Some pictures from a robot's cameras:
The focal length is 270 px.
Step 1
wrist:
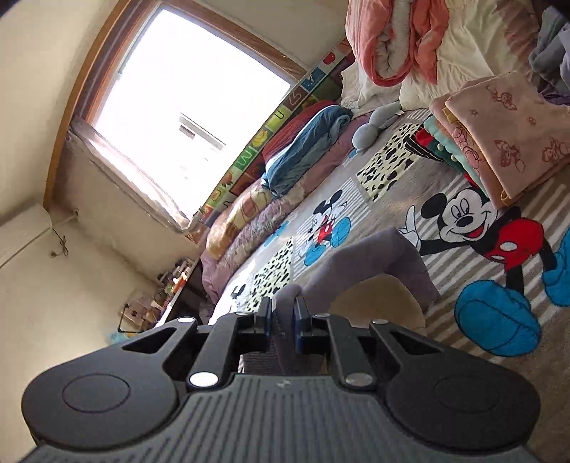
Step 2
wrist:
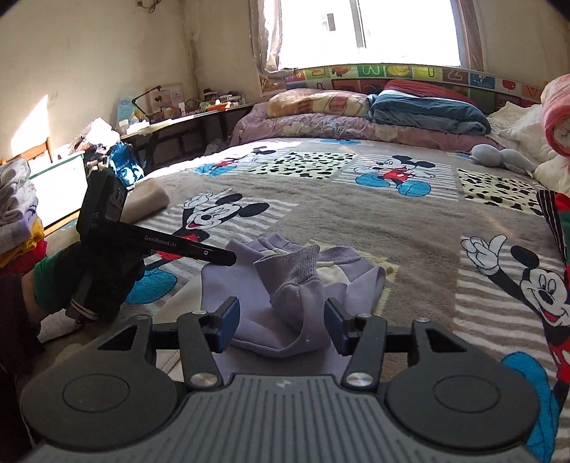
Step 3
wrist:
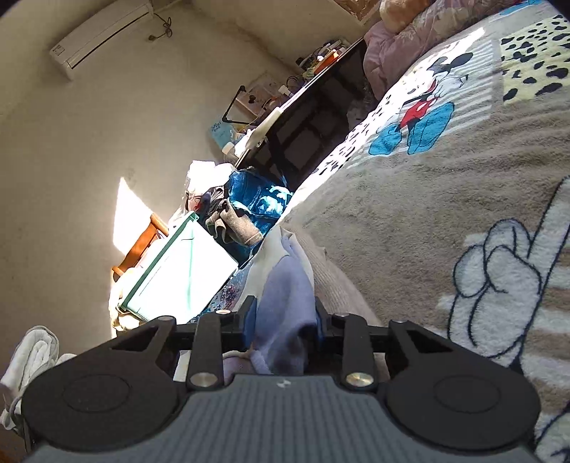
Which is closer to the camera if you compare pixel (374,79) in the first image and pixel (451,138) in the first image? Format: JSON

{"estimate": "pixel (451,138) in the first image"}

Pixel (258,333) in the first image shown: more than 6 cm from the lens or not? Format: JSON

{"estimate": true}

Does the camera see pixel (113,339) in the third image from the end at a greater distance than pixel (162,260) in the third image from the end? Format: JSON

{"estimate": false}

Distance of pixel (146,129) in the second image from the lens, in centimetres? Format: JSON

{"estimate_cm": 123}

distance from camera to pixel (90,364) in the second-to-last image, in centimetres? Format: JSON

{"estimate_cm": 5}

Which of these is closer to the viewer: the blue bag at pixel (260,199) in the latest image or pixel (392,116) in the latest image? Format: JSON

{"estimate": "pixel (392,116) in the latest image"}

